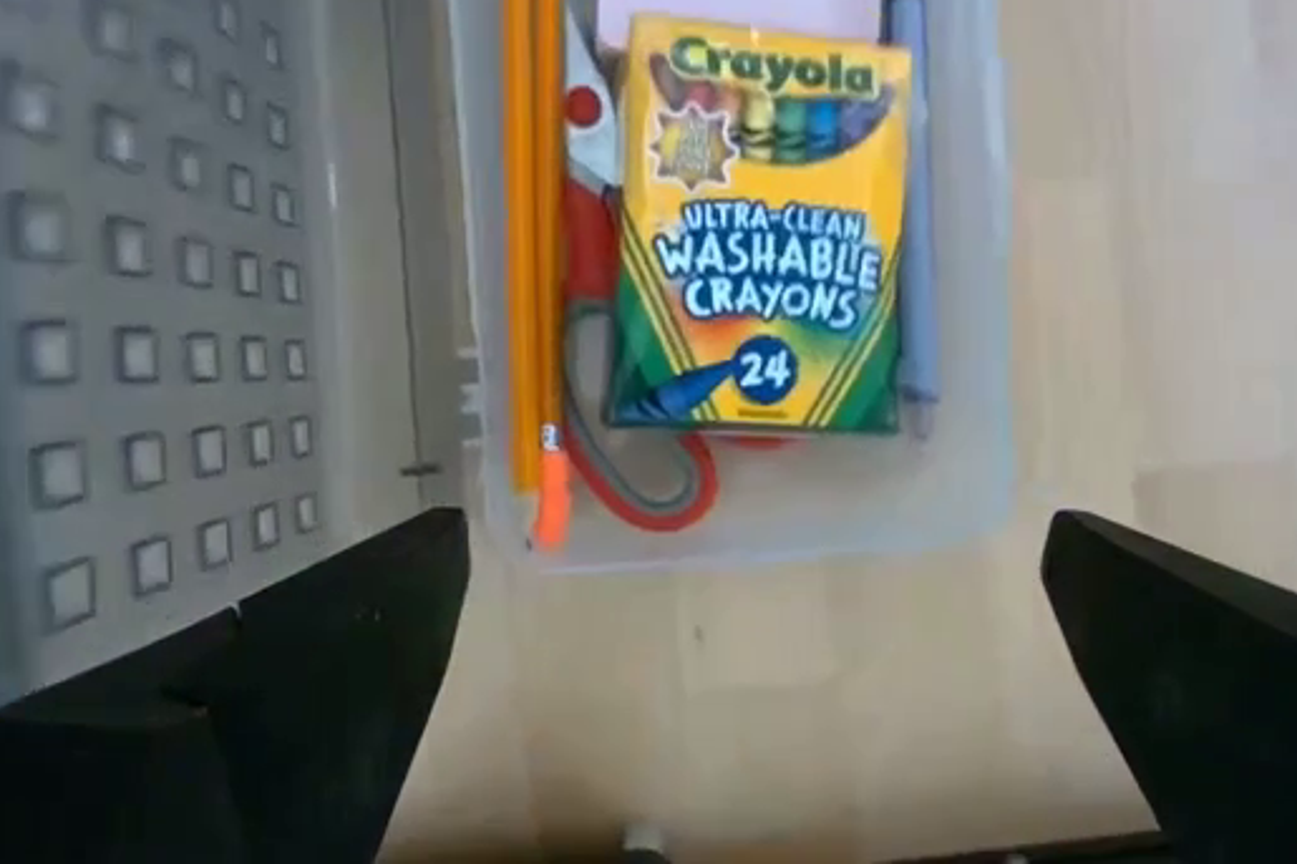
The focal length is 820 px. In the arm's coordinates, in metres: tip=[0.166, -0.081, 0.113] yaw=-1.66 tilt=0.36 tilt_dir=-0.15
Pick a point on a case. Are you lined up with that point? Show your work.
Case: pixel (721, 525)
Going straight down, the gripper lands at: (704, 490)
Gap right in the image ≈ 0.005 m
Gap up in the image ≈ -0.011 m
Image right, in the arm's axes = (cos(yaw), sin(yaw)) = (cos(-1.66), sin(-1.66)) = (-0.089, -0.996)
Image up, in the arm's axes = (-sin(yaw), cos(yaw)) = (0.996, -0.089)
Move = gap right × image right + gap up × image up = 0.005 × (-0.089, -0.996) + (-0.011) × (0.996, -0.089) = (-0.011, -0.004) m
Goal = tip + move = (0.166, -0.081) + (-0.011, -0.004) = (0.155, -0.085) m
Length of the move = √((-0.011)² + (-0.004)²) = 0.012 m
Lined up (within 0.02 m)? 0.012 < 0.02, so yes
